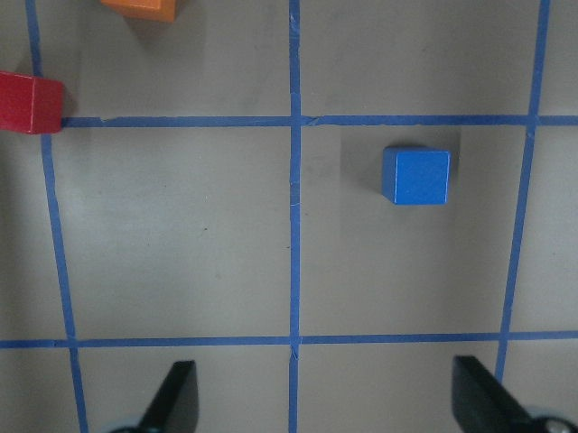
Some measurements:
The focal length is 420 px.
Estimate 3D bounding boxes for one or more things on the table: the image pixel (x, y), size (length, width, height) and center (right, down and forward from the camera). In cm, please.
blue cube: [411, 175]; [5.2, 5.1, 5.2]; [11.7, -4.2, 40.1] cm

